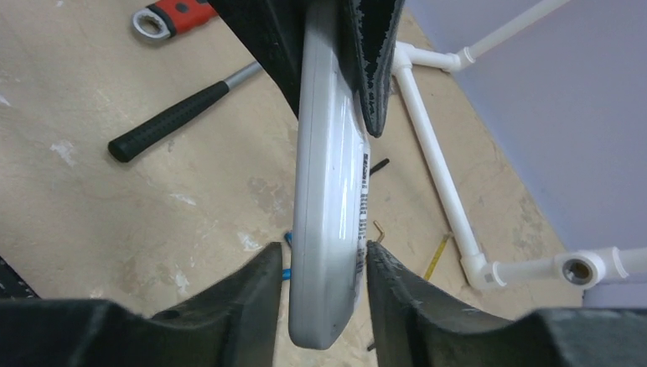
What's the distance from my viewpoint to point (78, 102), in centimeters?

29 cm.

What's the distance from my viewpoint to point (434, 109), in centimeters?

62 cm.

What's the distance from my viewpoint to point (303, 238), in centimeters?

12 cm.

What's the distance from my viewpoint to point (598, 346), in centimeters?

3 cm.

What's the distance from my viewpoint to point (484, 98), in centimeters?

73 cm.

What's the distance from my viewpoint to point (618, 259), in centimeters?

37 cm.

